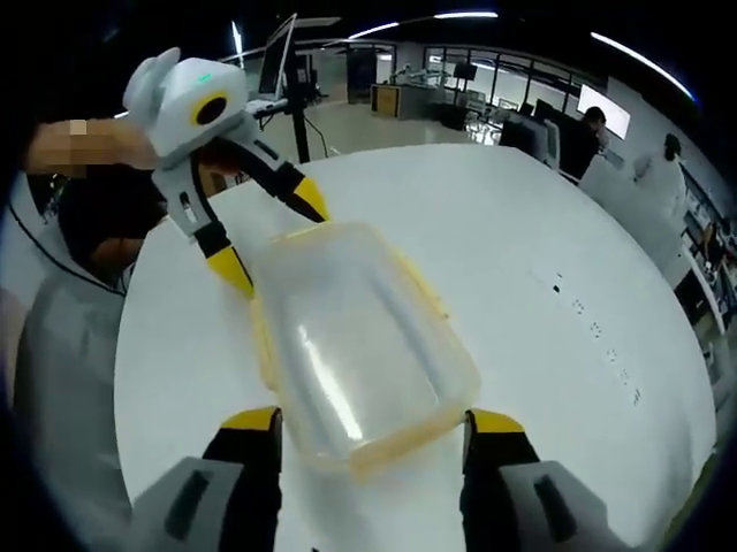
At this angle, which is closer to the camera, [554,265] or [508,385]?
[508,385]

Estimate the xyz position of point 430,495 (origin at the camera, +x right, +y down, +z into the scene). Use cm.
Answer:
(4.5, 15.1, 13.2)

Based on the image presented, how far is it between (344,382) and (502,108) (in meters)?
5.032

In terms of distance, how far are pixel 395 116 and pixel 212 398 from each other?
493.7cm

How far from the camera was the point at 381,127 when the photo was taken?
3.227m

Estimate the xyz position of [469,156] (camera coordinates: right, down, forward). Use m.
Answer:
(0.266, -0.370, 0.536)

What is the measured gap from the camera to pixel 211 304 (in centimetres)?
23.9

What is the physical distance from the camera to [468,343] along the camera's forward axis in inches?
8.37

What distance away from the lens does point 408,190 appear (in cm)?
38.7

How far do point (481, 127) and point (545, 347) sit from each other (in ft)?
16.151

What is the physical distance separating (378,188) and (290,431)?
1.238 ft

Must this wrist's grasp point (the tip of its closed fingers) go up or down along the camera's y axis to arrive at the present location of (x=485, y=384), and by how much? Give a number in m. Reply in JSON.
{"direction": "down", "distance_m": 0.024}

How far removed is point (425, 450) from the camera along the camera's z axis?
155 millimetres

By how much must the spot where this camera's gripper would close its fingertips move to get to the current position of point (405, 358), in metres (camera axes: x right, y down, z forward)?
(0.019, -0.002, 0.068)

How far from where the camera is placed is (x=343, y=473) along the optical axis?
145 mm

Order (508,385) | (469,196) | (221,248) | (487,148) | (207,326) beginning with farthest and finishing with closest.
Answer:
1. (487,148)
2. (469,196)
3. (207,326)
4. (508,385)
5. (221,248)

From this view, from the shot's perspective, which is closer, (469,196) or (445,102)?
(469,196)

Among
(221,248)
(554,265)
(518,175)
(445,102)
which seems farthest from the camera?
(445,102)

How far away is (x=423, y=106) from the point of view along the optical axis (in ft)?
11.481

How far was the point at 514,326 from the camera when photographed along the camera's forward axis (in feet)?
0.729

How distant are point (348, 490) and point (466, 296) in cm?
21.8

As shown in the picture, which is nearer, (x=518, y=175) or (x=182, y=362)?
(x=182, y=362)

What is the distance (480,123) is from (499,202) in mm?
4748

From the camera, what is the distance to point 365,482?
140 mm

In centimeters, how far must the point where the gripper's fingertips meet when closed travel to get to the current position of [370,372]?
6.2

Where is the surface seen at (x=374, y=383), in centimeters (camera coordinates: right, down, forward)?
(0.4, 7.0, 18.2)

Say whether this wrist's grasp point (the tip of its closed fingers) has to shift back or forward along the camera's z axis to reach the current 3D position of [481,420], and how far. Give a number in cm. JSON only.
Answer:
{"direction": "back", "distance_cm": 4.0}
